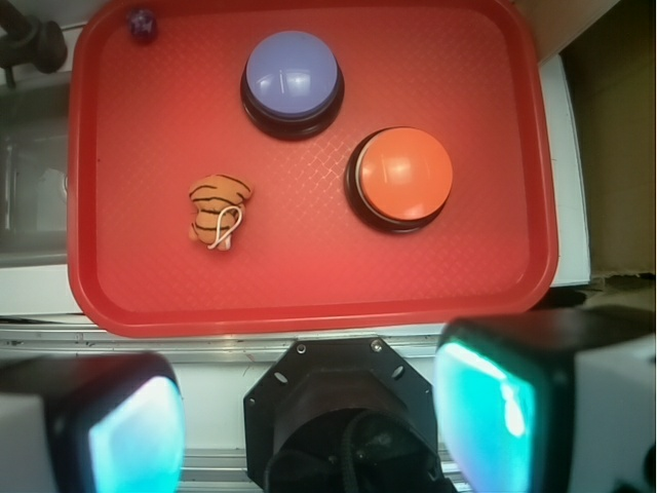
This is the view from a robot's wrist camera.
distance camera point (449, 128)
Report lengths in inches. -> 11.6 inches
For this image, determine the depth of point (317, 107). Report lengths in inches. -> 10.6 inches
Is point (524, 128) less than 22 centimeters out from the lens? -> no
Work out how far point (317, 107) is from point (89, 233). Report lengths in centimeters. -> 22.1 centimeters
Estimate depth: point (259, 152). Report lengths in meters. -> 0.294 meters
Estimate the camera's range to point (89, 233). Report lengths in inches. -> 11.2 inches
